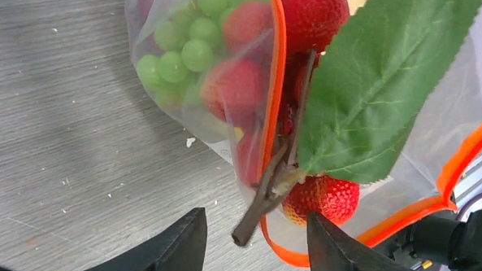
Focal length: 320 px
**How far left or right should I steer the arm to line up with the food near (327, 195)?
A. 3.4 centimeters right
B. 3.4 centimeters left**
A.

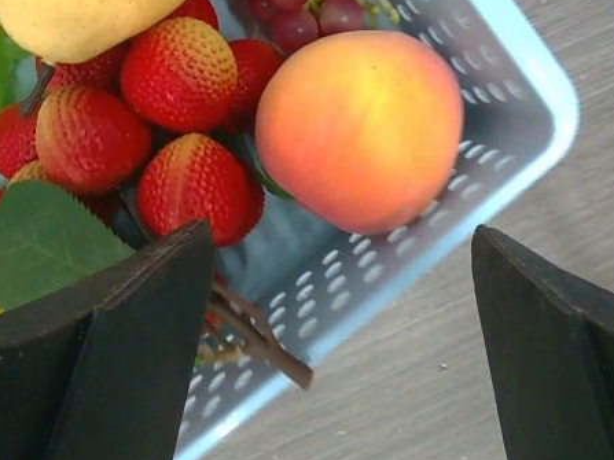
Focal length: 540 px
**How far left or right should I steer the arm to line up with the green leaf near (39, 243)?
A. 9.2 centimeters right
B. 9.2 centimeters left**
B.

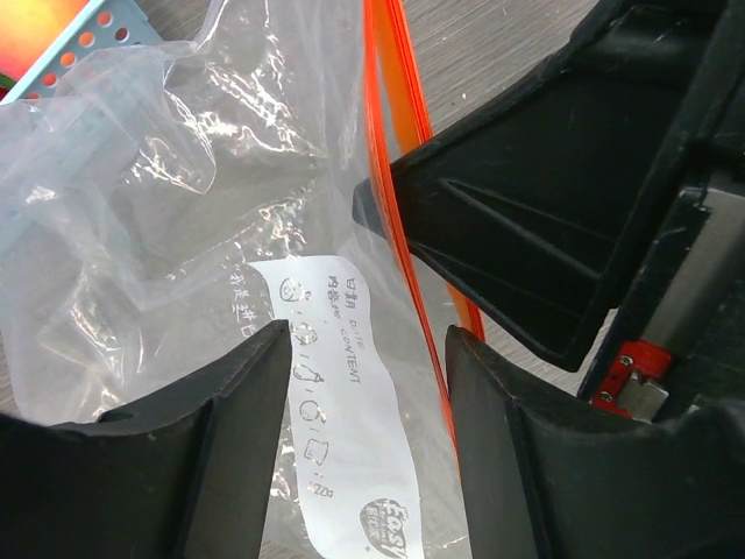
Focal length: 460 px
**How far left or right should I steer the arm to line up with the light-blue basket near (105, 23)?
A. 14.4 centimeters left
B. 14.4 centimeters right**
A.

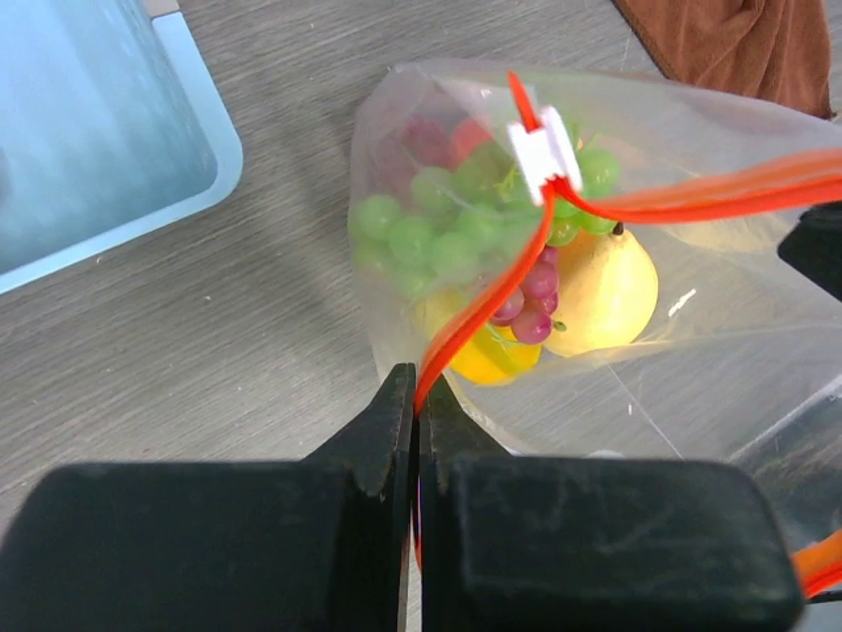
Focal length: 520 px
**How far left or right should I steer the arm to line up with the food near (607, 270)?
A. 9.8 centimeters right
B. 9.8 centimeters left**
A.

